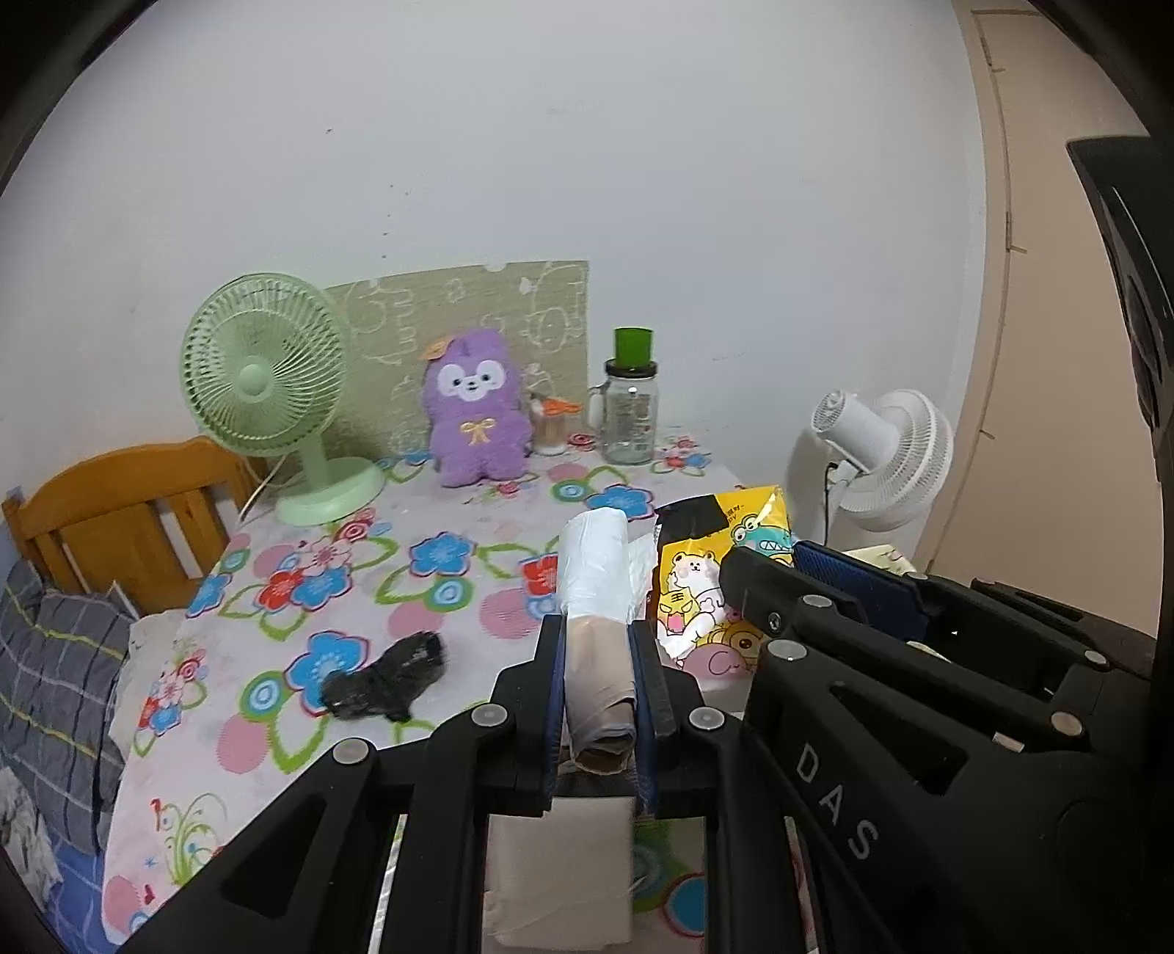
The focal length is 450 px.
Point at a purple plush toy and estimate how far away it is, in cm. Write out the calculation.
Position in the image: (478, 410)
Edges: (426, 414), (523, 400)
Apparent size = sqrt((523 - 426)^2 + (414 - 400)^2) = 98 px
Actual size: about 13.4 cm
Distance from the camera = focal length * actual size / apparent size = 450 * 13.4 / 98 = 61.5 cm
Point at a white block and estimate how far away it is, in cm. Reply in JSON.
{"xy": [560, 873], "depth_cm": 17.2}
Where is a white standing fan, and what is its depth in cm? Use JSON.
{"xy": [880, 456], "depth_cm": 68.9}
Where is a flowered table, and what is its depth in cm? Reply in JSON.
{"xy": [293, 734], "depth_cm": 25.8}
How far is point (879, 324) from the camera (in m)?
0.78
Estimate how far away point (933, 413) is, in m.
0.61
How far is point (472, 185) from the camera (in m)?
0.50
